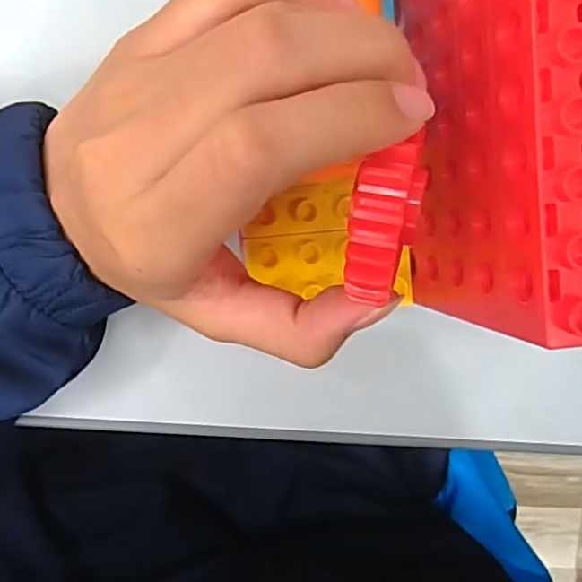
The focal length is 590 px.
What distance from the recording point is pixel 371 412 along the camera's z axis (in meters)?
0.272

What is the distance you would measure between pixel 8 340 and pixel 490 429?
0.204 metres

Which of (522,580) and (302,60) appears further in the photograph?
(522,580)

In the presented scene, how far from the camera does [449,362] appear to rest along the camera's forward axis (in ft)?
0.867

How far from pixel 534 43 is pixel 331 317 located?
3.23 inches

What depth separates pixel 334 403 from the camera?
269 millimetres

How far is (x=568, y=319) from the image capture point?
0.149m

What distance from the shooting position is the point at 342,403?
0.270m

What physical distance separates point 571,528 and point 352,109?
1081mm

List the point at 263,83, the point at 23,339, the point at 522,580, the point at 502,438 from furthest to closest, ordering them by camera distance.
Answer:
the point at 522,580 > the point at 502,438 > the point at 23,339 > the point at 263,83

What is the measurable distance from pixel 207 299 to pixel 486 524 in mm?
320

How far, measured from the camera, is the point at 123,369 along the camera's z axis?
0.816ft

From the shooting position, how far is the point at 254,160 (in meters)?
0.105

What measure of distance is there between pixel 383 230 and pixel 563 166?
0.052 metres

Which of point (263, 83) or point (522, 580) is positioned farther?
point (522, 580)

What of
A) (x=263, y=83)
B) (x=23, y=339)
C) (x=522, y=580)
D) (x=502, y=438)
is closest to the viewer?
(x=263, y=83)

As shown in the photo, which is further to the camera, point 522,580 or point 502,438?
point 522,580

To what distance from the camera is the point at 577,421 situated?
0.280 m

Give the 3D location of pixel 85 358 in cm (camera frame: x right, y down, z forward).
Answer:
(-7.4, 2.4, 20.6)

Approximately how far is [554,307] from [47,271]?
14.0cm

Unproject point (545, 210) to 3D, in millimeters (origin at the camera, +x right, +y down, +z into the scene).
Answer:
(60, -20, 147)

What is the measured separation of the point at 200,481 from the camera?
41.2 centimetres

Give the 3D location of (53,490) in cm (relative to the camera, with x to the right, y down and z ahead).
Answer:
(-15.3, 12.7, 36.8)
